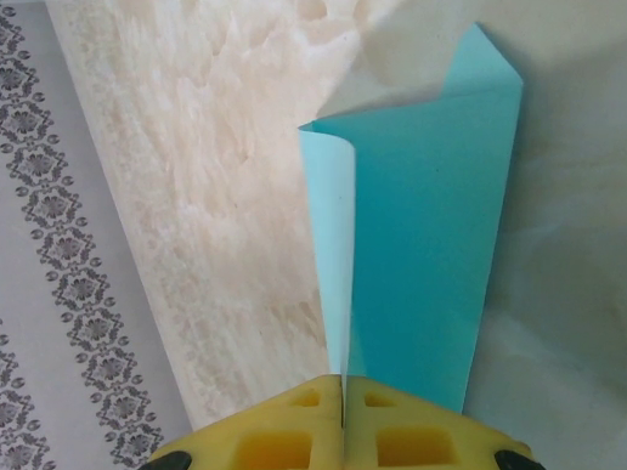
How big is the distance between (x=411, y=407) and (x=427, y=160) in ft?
0.163

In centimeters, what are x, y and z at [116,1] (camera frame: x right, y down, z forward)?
(-12.6, -15.0, 30.6)

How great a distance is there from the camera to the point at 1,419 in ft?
2.018

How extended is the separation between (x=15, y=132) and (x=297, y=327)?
23.41 inches

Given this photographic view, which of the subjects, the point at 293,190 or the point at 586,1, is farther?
the point at 293,190

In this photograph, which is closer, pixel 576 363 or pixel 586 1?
pixel 586 1

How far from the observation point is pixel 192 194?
0.294 m

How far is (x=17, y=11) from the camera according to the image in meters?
0.641

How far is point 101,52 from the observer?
1.312 feet

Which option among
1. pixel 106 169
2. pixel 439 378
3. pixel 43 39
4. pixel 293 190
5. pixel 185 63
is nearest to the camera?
pixel 439 378

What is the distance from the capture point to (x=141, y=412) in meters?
0.685

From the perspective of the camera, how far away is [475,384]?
0.396ft

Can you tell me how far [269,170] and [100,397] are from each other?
0.600 m

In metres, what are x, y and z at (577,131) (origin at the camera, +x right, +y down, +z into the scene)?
(0.044, -0.017, 0.077)

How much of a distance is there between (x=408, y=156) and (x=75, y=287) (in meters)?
0.656

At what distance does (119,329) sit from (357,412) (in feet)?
2.198

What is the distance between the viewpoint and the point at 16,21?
64.0 cm

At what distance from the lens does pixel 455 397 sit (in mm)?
121

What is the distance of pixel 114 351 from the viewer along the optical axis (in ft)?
2.209

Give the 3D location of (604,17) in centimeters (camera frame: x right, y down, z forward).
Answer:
(4.4, -3.3, 6.8)

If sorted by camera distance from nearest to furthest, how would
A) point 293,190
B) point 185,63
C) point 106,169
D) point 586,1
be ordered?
point 586,1 → point 293,190 → point 185,63 → point 106,169

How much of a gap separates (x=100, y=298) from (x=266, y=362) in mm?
477

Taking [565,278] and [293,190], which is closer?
[565,278]
